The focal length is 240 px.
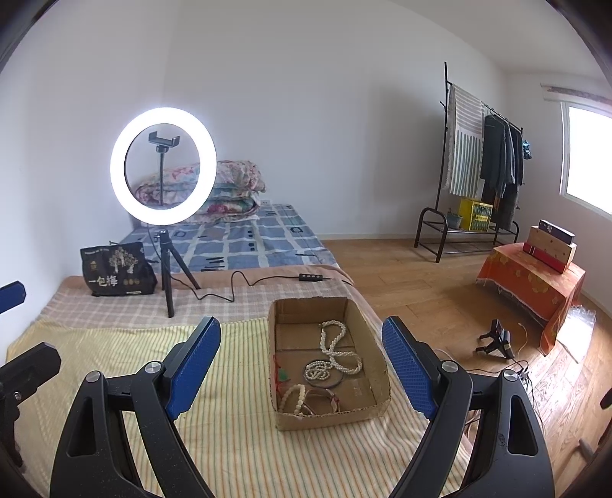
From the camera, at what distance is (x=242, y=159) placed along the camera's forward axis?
1571 mm

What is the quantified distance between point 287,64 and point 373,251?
1.600m

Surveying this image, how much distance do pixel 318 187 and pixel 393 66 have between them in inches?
51.99

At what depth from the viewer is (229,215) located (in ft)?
4.073

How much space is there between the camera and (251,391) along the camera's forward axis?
1.087 ft

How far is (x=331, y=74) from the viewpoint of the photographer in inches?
55.53

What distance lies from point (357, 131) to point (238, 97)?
0.943 m

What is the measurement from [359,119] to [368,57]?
24.10 inches

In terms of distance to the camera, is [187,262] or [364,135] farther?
[364,135]

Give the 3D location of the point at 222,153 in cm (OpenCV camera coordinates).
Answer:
(-56.5, -73.0, 152.2)

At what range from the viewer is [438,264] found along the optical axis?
1599 mm

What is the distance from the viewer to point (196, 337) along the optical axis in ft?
0.304

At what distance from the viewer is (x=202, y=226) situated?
45.79 inches

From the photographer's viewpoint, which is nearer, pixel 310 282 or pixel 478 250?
pixel 310 282

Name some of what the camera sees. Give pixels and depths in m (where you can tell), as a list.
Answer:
- pale bead bracelet [293, 397]
- clothes rack [441, 156]
- small tripod [495, 339]: 0.715 m
- orange-covered table [536, 284]
- striped yellow cloth [237, 429]: 0.264 m
- black snack bag [117, 274]: 0.506 m

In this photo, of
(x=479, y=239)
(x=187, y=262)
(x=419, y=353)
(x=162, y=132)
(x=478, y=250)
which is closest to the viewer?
(x=419, y=353)

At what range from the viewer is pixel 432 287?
1301 millimetres

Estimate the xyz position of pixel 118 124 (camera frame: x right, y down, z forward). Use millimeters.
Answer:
(-932, -663, 783)
